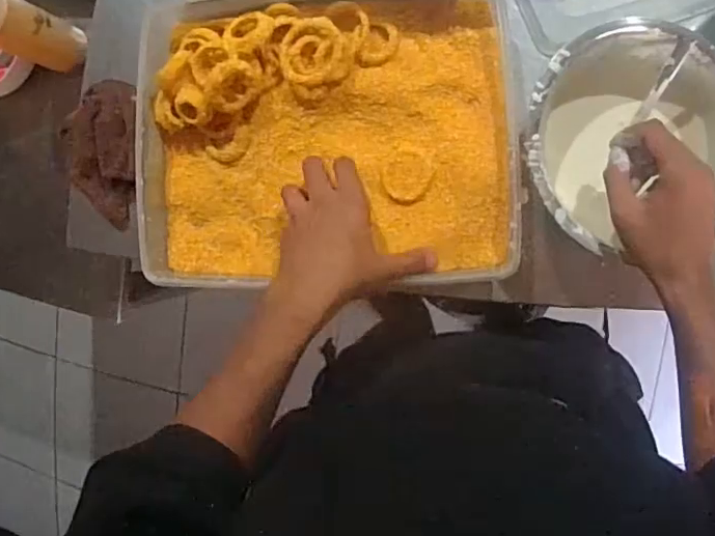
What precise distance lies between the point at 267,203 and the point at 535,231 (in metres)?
0.264

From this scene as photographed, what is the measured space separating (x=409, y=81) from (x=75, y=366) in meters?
1.467

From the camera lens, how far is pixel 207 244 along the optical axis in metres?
0.641

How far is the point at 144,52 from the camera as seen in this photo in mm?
579

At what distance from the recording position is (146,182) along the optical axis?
23.76 inches

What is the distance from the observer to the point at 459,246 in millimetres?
582

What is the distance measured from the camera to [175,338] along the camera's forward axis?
1.589 metres

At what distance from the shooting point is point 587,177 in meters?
0.564

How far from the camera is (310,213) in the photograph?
1.750 feet

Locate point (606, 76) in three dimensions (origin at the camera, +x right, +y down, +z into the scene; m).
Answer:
(0.233, -0.173, 0.539)

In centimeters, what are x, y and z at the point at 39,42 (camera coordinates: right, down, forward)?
(-39.3, -26.0, 67.1)

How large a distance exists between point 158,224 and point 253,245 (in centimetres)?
10.2

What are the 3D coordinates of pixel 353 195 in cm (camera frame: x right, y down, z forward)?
(-0.4, -6.1, 54.1)

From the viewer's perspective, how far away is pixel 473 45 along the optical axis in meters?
0.581

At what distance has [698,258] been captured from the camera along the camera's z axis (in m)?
0.447
